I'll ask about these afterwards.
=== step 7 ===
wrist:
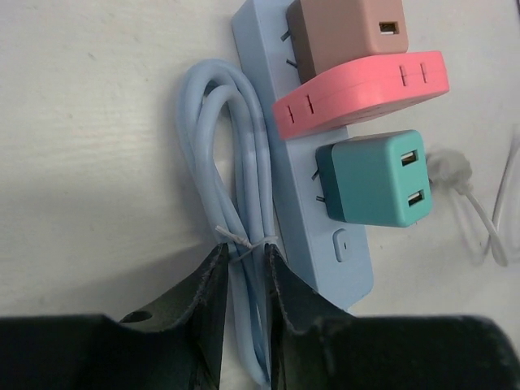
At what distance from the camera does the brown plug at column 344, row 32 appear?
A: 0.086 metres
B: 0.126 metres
B
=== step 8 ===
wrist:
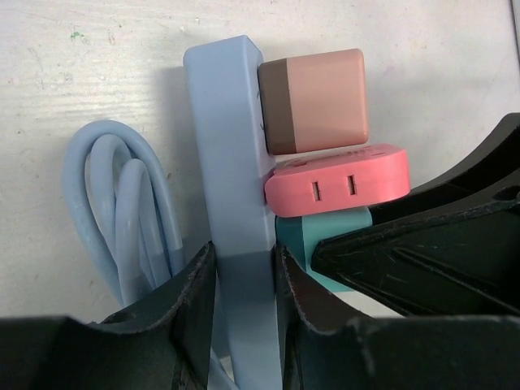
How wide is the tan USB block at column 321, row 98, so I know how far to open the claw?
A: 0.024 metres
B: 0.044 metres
B
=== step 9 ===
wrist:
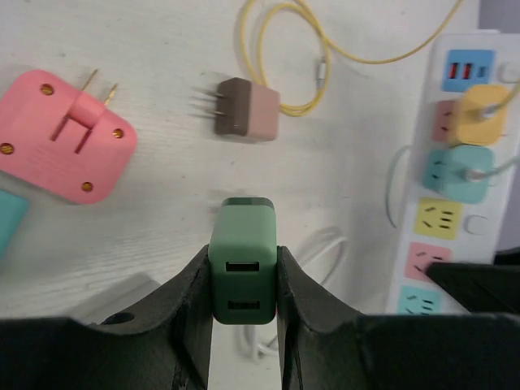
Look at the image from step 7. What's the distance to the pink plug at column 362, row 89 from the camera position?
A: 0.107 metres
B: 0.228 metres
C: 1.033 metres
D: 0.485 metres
A
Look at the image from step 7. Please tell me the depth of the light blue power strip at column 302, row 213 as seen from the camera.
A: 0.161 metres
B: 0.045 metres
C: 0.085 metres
A
